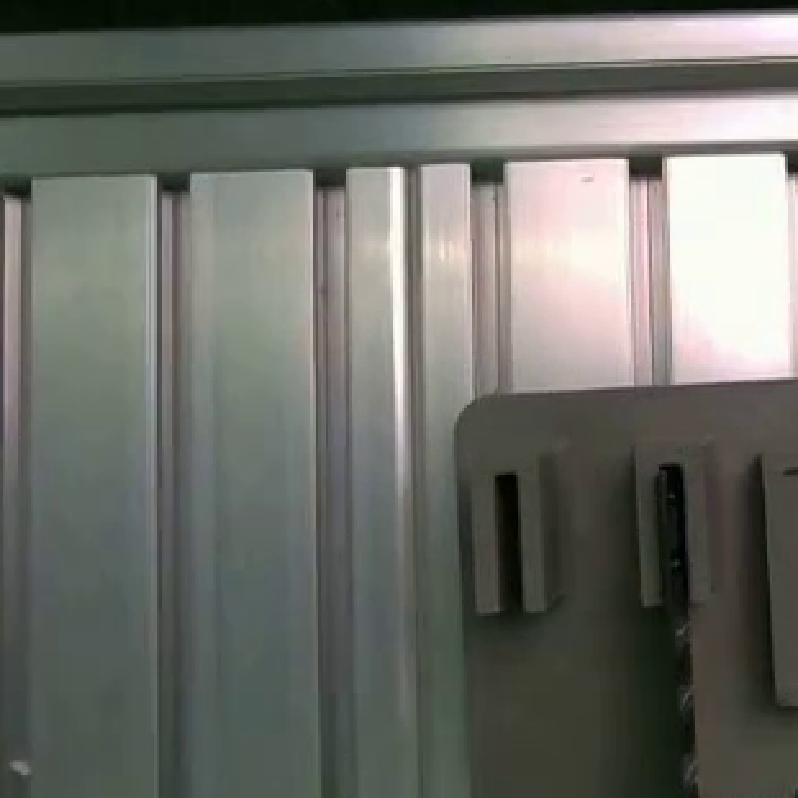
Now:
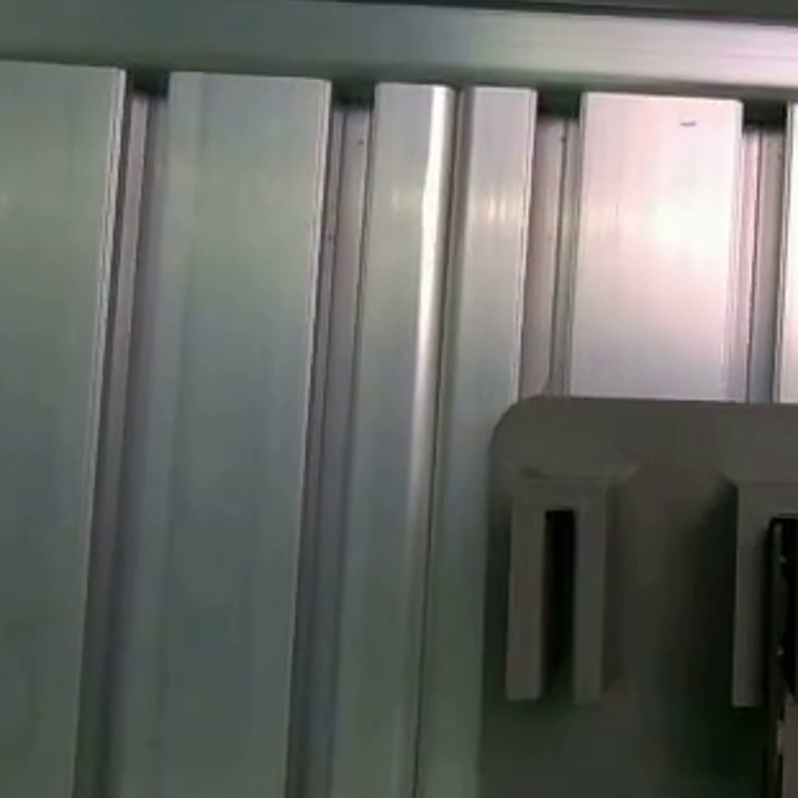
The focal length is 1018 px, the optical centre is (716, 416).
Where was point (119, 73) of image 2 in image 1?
[151, 178]
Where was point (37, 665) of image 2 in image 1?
[124, 636]
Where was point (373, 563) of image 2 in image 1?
[374, 535]
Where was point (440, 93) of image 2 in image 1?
[396, 173]
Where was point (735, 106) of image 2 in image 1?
[621, 162]
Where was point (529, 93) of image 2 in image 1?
[464, 167]
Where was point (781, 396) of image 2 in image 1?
[674, 381]
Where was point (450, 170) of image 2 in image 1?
[408, 231]
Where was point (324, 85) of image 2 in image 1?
[307, 174]
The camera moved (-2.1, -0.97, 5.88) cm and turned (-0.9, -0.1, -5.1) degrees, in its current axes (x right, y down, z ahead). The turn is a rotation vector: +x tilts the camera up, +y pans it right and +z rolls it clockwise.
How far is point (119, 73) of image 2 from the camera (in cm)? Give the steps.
Match in image 1: (151, 178)
Lens distortion: too large to triangulate
Depth by eye ≈ 19.1 cm
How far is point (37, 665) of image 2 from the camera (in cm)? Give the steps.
Match in image 1: (124, 636)
Lens distortion: too large to triangulate
Depth by eye ≈ 18.6 cm
